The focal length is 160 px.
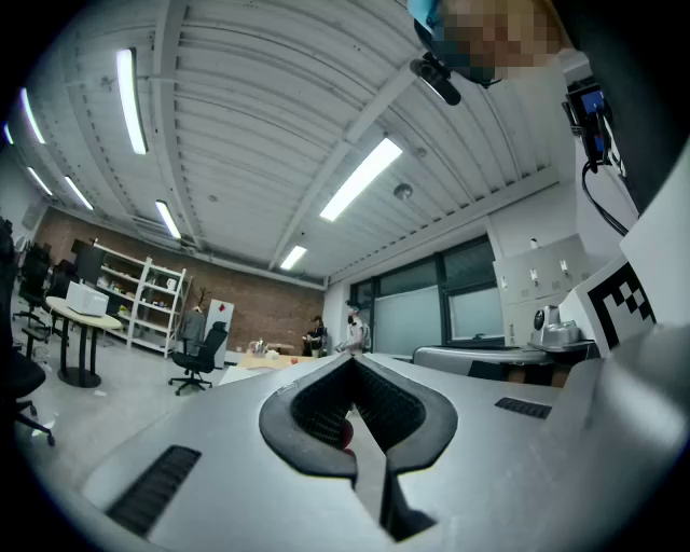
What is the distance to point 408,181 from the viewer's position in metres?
1.735

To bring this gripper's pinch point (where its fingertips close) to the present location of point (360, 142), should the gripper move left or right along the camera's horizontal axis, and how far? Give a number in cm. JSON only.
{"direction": "right", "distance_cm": 8.5}

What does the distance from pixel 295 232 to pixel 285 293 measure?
2.308 meters

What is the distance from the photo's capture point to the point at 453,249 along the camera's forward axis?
2450 mm

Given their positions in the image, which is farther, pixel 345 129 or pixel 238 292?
pixel 238 292

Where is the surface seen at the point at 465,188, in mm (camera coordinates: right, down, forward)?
(1412, -1072, 1645)

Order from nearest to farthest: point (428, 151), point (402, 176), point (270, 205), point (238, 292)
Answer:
point (428, 151) < point (402, 176) < point (270, 205) < point (238, 292)

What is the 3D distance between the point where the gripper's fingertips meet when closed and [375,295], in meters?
3.700

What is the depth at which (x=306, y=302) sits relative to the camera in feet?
15.916

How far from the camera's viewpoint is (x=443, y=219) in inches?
88.11

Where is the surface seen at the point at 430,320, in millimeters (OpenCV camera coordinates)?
(1318, 768, 2501)

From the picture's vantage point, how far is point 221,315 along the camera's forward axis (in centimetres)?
297.9

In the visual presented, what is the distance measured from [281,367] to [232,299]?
127.22 inches

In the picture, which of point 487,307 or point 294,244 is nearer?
point 487,307

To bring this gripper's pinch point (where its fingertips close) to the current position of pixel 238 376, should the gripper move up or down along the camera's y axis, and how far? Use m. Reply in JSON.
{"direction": "down", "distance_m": 0.662}

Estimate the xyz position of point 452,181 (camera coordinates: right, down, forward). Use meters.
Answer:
(1.213, -1.116, 1.625)

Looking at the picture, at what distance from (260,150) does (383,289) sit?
3363 mm

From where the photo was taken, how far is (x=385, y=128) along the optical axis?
46.62 inches

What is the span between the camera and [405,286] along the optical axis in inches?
126.30

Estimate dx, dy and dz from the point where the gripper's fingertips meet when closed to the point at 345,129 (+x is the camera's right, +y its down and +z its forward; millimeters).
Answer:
(-58, -1382, 1101)

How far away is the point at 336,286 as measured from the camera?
4.735m

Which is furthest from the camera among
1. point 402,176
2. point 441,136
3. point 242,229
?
point 242,229

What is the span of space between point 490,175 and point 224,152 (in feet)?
10.146

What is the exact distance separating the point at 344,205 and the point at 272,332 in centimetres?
386.0

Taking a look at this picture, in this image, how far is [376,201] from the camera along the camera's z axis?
2.095 m

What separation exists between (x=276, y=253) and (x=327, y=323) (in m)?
2.501

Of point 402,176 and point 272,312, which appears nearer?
point 402,176
